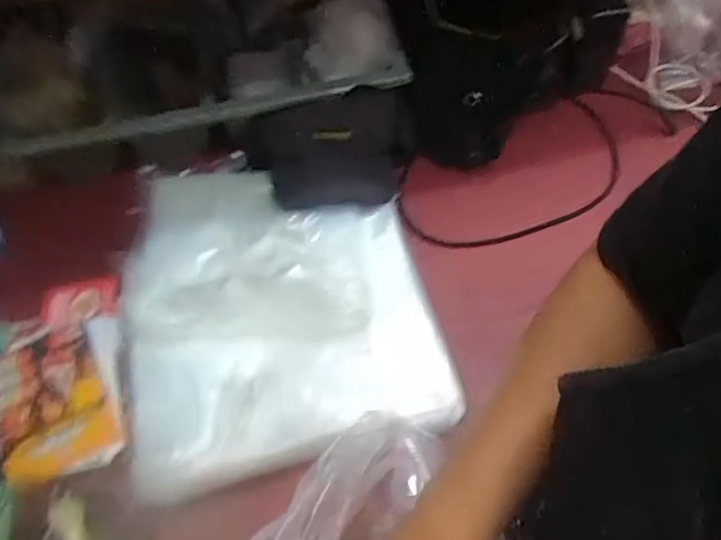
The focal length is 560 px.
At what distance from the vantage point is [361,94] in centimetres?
69.8

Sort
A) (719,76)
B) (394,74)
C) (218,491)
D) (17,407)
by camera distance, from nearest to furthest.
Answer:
(218,491), (17,407), (394,74), (719,76)

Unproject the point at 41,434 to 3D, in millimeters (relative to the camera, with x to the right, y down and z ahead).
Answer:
(-303, 157, 549)

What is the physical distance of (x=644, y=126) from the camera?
722 mm

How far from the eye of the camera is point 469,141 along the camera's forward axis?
893mm

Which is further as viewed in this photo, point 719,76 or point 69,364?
point 719,76

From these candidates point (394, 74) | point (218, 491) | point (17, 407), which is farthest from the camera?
point (394, 74)

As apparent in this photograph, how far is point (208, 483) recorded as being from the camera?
1.678ft

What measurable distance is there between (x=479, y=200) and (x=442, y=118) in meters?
0.191

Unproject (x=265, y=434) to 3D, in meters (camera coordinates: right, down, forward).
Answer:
(-0.089, 0.154, 0.531)

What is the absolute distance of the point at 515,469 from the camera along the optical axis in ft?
1.138

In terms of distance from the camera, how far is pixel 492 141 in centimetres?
91.4

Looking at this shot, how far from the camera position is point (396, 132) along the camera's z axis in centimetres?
82.5

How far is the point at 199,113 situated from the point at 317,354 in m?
0.326

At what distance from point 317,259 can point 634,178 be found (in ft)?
1.341

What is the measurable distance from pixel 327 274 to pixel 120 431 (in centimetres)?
24.8

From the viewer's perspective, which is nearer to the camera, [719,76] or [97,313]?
[97,313]

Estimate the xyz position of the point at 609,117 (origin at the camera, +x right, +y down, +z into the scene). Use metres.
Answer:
(0.325, -0.199, 0.722)

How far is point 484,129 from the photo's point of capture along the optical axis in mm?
882

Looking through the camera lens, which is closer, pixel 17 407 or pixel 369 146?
pixel 17 407

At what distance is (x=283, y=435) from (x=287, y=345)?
86 mm

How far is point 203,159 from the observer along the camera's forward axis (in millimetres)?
711

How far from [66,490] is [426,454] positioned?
0.328 metres
